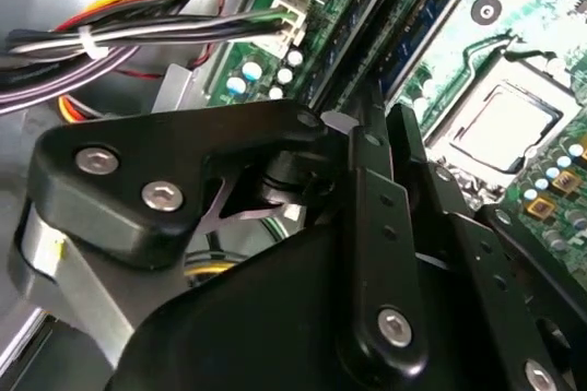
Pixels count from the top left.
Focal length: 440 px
how wide the processor socket near (503, 119) is? Answer in a sentence.
Answer: I'd say 5.4cm.
How far from the camera would you say the processor socket near (503, 119) is? Answer in a sentence.
Answer: Its depth is about 18.7cm.
